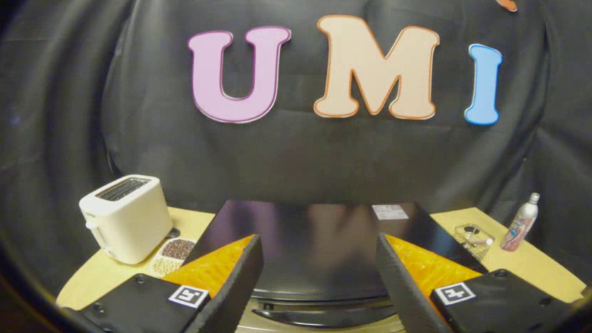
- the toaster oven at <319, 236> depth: 28.6 centimetres
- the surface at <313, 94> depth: 58.3 centimetres
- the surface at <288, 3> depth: 49.2 centimetres
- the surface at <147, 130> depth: 65.2 centimetres
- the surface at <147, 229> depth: 43.7 centimetres
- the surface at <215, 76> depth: 58.3 centimetres
